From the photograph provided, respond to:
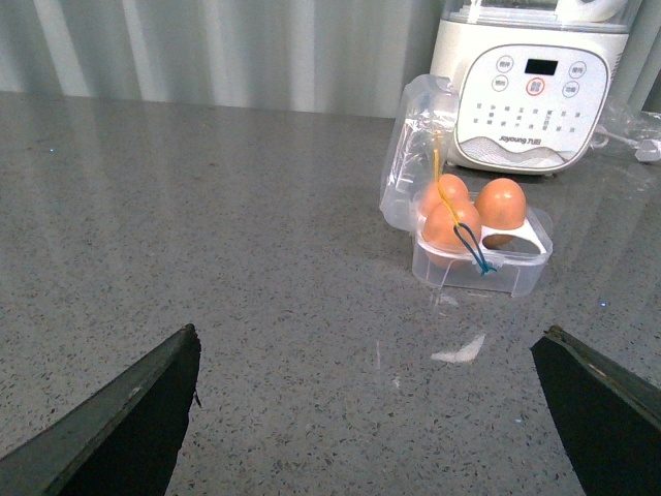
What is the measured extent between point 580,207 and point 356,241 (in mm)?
280

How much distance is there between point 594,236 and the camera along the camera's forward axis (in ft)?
1.34

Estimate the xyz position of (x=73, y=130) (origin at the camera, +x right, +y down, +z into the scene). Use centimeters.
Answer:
(-37.9, -18.3, 60.4)

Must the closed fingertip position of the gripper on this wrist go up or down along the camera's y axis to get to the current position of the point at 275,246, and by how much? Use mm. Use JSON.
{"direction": "up", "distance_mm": 28}

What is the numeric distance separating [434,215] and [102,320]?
0.793ft

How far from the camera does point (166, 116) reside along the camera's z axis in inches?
27.35

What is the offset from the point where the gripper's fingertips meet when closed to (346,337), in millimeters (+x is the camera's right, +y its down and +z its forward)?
(2, 33, 167)

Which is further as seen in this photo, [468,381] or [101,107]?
[101,107]

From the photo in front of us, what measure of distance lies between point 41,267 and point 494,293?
1.154ft

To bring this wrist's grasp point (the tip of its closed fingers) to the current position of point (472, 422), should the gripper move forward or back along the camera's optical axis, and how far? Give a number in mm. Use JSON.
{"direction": "forward", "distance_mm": 118}

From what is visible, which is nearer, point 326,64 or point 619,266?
point 619,266

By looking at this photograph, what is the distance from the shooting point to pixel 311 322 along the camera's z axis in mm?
279

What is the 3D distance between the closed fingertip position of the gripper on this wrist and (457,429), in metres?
0.15

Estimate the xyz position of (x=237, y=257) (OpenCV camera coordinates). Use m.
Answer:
(-0.077, 0.003, 0.341)

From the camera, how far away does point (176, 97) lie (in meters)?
0.76

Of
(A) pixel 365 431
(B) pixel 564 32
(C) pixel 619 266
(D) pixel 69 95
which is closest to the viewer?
(A) pixel 365 431

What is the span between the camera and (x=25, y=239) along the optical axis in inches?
13.84

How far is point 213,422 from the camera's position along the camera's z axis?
0.697ft

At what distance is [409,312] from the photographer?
0.29 meters

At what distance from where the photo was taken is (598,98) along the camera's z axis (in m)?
0.44

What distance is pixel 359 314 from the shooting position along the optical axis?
288mm

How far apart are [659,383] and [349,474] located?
201 mm

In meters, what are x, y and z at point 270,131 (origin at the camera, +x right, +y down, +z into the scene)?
(-0.094, -0.192, 0.647)

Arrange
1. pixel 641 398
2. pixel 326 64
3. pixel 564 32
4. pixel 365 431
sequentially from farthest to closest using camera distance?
pixel 326 64 > pixel 564 32 > pixel 365 431 > pixel 641 398

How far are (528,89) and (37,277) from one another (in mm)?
498

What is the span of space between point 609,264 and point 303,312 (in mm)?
280

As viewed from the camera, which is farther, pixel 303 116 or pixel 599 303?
pixel 303 116
